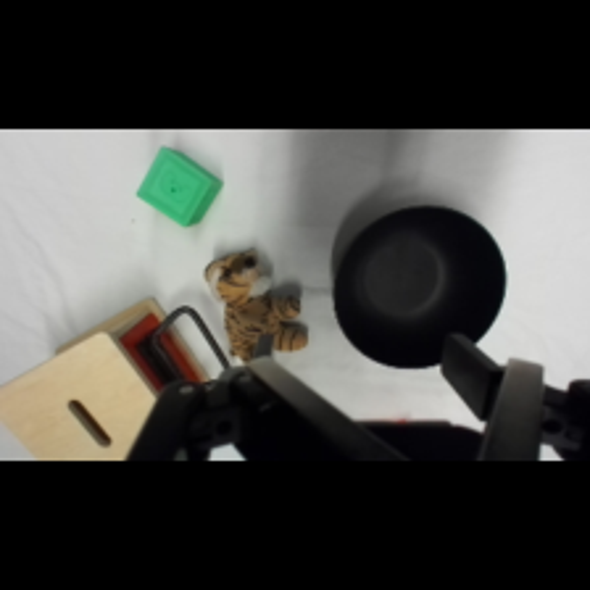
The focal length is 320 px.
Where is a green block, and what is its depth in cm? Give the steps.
Pixel: (175, 185)
Edges: (164, 211), (194, 164)
Apparent size = √((194 - 164)² + (211 - 164)²) = 56 px
True size ≈ 5.6 cm
Distance from the camera = focal length × true size / apparent size = 320 × 5.6 / 56 = 32.0 cm
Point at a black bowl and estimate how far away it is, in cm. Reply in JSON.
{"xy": [420, 277], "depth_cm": 39.0}
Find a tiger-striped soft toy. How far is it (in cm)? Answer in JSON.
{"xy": [235, 280], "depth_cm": 34.8}
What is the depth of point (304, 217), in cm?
37.7
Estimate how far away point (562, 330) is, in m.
0.41
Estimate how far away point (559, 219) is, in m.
0.38
